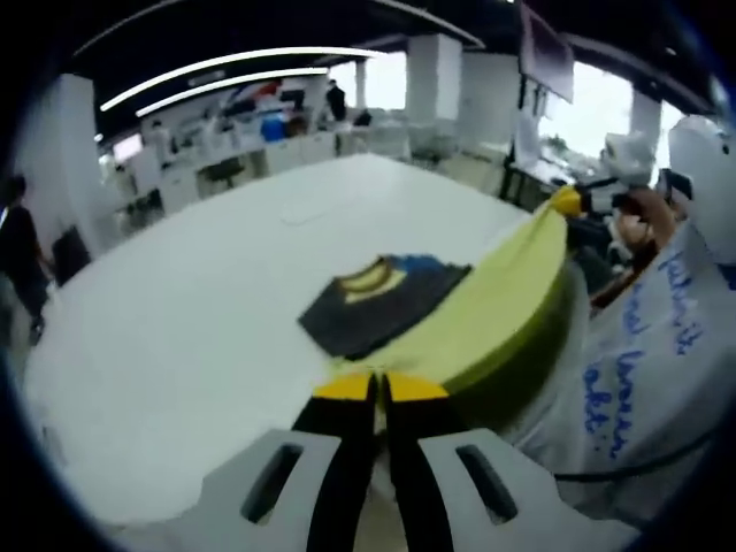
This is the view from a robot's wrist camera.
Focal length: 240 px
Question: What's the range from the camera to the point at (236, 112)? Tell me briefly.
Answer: About 4.153 metres from the camera.

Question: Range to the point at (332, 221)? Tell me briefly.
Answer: 0.709 metres or so.

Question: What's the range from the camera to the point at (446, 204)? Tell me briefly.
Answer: Looks like 0.815 metres.

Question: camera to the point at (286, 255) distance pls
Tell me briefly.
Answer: Estimated at 0.578 metres.

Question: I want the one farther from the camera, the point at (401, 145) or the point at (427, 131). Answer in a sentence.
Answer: The point at (427, 131) is more distant.

